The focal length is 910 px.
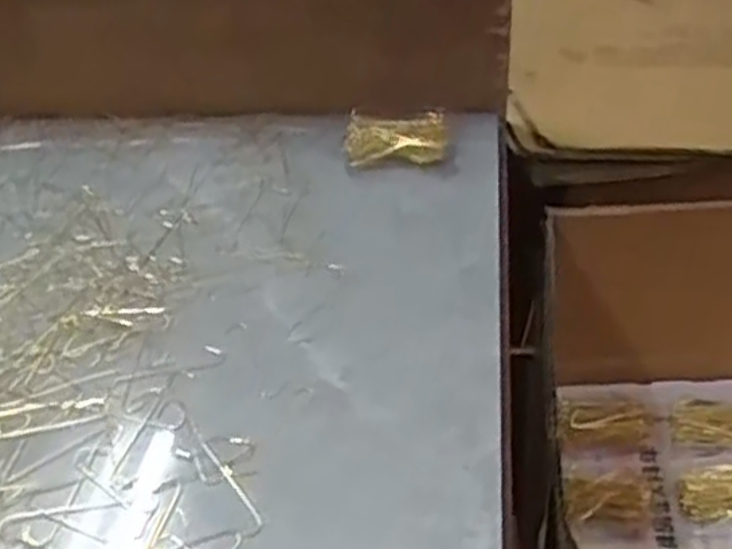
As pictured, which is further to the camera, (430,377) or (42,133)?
(42,133)

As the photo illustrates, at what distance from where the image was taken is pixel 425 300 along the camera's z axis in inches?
20.33

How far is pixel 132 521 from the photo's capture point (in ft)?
1.356

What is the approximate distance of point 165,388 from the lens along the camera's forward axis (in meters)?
0.479

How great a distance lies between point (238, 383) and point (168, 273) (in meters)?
0.118

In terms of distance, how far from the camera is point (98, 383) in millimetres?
489

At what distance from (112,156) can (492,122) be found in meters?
0.284

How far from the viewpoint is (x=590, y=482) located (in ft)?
2.333

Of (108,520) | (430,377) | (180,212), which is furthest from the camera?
(180,212)

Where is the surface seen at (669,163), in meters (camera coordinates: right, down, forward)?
(0.234, -0.086, 0.698)

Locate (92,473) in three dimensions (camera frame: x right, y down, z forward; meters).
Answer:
(-0.132, 0.096, 0.438)

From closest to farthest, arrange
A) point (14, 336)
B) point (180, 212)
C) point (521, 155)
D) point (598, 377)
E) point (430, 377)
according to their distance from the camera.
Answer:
point (430, 377) < point (14, 336) < point (180, 212) < point (521, 155) < point (598, 377)

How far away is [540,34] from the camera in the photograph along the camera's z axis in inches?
31.78

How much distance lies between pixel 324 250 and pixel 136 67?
280 mm

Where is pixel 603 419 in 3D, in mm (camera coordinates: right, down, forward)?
(200, 122, 762)

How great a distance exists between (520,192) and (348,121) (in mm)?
141

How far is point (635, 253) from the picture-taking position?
0.711 m

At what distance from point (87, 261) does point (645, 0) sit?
0.694 meters

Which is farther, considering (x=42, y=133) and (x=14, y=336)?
(x=42, y=133)

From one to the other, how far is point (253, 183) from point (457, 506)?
0.312 meters

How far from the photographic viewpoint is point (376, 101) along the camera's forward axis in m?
0.721

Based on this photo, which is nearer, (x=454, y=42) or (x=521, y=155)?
(x=454, y=42)

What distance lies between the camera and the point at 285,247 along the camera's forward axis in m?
0.572
